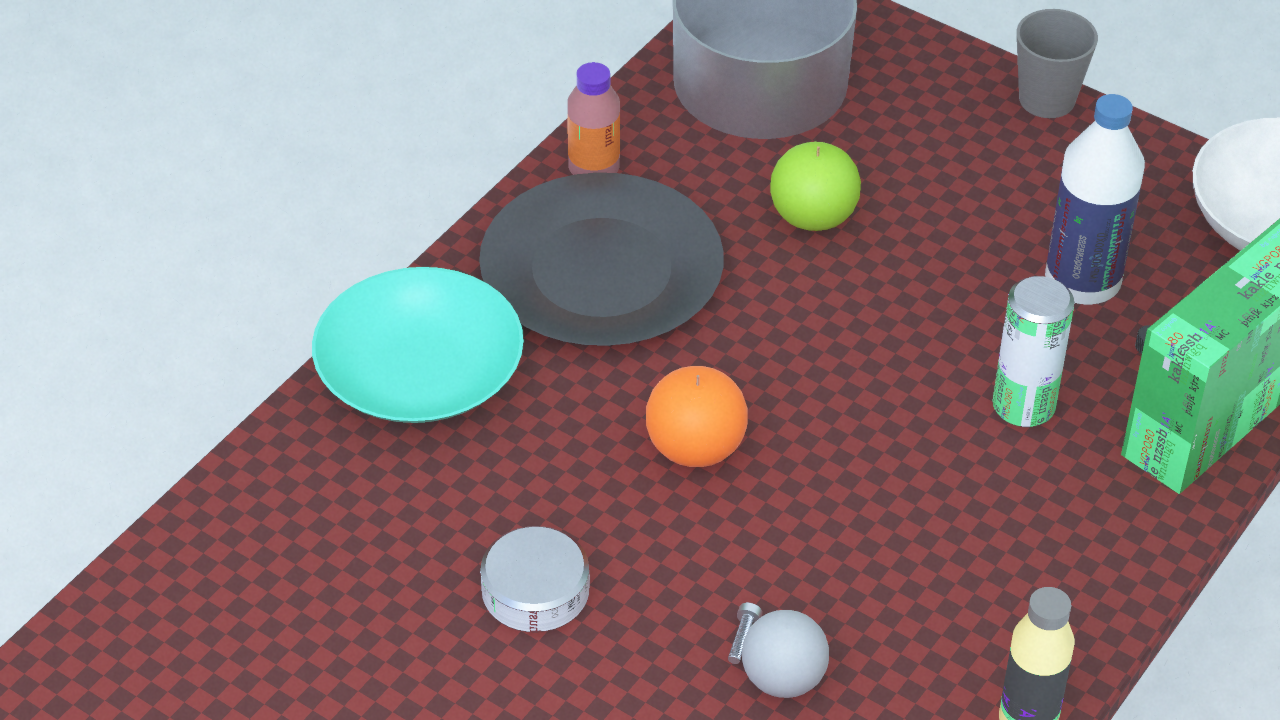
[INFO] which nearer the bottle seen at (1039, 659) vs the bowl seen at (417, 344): the bottle
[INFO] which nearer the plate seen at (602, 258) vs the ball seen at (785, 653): the ball
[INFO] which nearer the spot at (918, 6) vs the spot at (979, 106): the spot at (979, 106)
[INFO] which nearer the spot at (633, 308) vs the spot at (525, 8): the spot at (633, 308)
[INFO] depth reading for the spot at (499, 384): 2.26 m
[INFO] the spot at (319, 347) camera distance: 2.29 m
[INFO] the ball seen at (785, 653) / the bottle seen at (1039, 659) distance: 0.19 m
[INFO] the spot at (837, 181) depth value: 2.38 m
